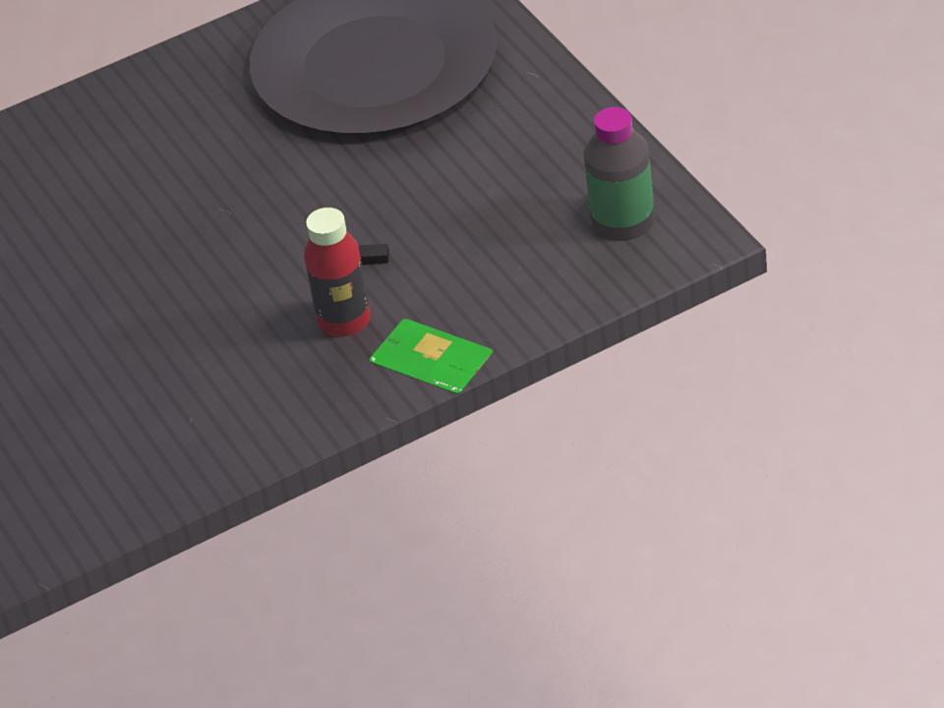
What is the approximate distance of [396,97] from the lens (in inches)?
108.12

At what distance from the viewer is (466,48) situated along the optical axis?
277.4 cm

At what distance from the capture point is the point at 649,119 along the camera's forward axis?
4.11 metres

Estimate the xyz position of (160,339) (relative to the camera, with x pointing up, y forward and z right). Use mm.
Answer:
(12, 2566, -254)

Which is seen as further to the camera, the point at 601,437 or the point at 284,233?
the point at 601,437

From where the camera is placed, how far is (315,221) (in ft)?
8.16

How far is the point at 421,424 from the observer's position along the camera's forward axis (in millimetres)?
2485

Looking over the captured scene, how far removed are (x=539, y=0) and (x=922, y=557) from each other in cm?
113.7

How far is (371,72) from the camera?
2.77 meters

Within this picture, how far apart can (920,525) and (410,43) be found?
3.462 ft

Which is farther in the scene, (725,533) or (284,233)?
(725,533)

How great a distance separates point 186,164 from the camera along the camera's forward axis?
2.72 metres

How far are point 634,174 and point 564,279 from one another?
0.10 m

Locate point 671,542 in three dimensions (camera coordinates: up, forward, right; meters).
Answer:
(-0.214, 3.579, 0.227)

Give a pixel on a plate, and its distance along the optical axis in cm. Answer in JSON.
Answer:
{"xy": [371, 61], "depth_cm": 278.6}

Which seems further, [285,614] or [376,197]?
[285,614]

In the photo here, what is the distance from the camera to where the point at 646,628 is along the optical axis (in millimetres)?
3492

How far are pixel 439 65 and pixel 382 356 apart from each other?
360 millimetres
